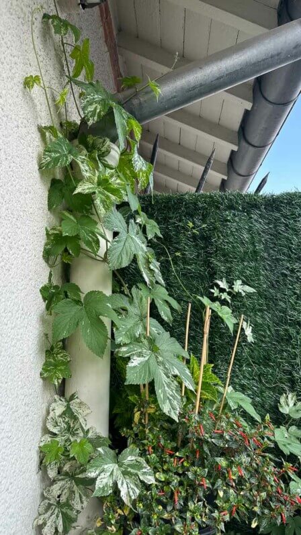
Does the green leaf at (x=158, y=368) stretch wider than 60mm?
yes
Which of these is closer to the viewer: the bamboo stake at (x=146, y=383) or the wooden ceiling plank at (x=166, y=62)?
The bamboo stake is closer to the camera.
